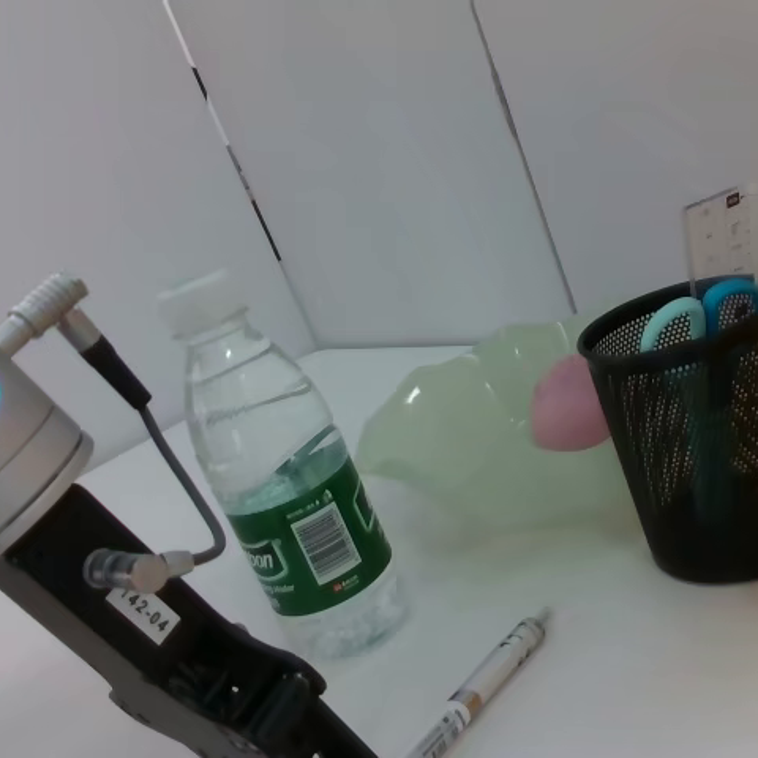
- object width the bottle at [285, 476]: 5.8 cm.
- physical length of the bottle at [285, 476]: 17.5 cm.
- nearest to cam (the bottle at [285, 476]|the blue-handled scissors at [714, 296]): The blue-handled scissors.
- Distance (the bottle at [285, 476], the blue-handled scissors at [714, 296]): 19.1 cm.
